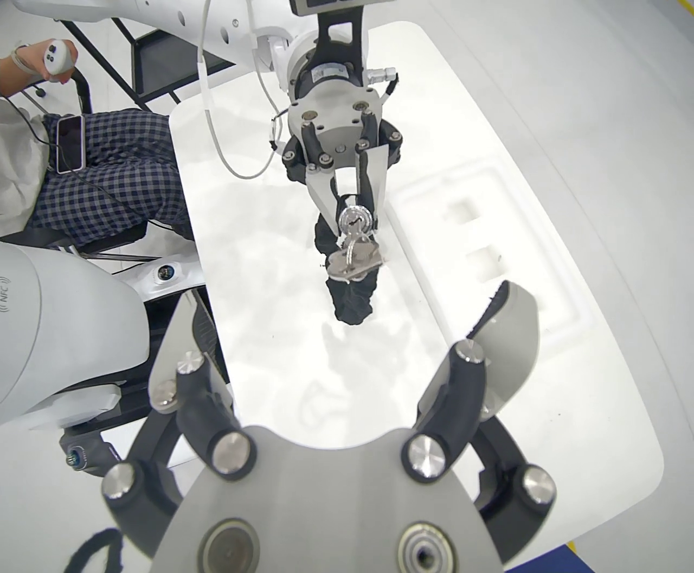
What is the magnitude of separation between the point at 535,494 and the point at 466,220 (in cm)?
41.6

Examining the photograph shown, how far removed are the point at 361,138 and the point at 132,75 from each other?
1.161 meters

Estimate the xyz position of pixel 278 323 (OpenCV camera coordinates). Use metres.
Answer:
(-0.101, 0.080, 0.435)

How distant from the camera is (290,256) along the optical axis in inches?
17.92

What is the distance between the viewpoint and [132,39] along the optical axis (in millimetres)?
887

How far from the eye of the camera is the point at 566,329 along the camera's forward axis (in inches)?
14.32

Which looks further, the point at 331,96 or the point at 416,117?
the point at 416,117

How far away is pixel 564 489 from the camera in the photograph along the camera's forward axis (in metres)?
0.343

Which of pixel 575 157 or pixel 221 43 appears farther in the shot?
pixel 575 157

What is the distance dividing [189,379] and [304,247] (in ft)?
1.275

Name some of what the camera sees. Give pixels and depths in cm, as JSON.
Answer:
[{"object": "white foam tray", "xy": [521, 228], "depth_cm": 40.4}]

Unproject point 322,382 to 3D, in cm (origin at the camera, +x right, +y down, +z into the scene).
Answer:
(-2.6, 16.9, 41.0)

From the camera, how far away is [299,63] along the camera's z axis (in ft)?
0.723

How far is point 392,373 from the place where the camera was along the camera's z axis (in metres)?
0.404

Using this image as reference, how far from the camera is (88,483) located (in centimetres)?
99.8

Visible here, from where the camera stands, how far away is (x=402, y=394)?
395mm

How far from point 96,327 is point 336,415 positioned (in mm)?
357

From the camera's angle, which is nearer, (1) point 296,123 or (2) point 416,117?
(1) point 296,123
